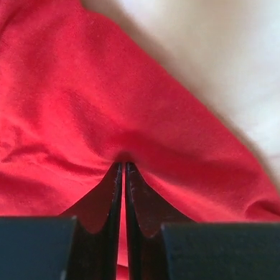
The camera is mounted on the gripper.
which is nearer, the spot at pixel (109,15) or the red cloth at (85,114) the spot at pixel (109,15)
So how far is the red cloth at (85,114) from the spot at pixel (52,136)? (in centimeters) around 2.5 cm
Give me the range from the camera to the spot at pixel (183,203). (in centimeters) around 14.6 cm
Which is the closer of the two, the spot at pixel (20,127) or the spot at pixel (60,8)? the spot at pixel (60,8)
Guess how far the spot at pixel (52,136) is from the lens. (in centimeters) around 13.6 cm
